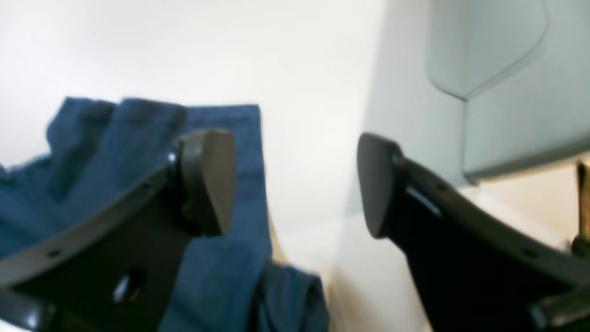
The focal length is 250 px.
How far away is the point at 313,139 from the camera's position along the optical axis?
0.790 feet

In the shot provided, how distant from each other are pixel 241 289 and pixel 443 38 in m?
0.36

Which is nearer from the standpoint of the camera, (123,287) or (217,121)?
(123,287)

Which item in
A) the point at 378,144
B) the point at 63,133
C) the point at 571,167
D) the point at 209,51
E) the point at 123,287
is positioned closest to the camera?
the point at 123,287

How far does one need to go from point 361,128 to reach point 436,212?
0.650 feet

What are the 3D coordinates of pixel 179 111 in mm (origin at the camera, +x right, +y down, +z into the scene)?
(-99, -46, 214)

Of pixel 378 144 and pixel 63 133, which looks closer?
pixel 378 144

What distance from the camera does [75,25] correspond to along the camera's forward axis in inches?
8.35

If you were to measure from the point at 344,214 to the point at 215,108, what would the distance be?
0.492 feet

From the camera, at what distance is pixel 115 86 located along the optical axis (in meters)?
0.21

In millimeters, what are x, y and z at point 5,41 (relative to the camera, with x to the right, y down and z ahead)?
(-232, -100, 196)

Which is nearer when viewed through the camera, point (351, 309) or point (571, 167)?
point (351, 309)

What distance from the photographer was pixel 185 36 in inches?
9.20

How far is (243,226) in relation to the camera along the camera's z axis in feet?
0.67

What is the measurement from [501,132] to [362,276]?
0.639ft

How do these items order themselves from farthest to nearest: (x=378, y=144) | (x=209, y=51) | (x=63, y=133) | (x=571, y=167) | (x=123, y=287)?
(x=571, y=167)
(x=209, y=51)
(x=63, y=133)
(x=378, y=144)
(x=123, y=287)

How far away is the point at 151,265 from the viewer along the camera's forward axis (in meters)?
0.07

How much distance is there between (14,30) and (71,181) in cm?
13.9

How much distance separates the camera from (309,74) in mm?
256

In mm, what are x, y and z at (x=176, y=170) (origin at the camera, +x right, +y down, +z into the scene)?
(-35, 1, 75)

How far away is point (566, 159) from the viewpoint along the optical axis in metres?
0.20

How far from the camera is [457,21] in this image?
12.93 inches

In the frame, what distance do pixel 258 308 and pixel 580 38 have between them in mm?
325
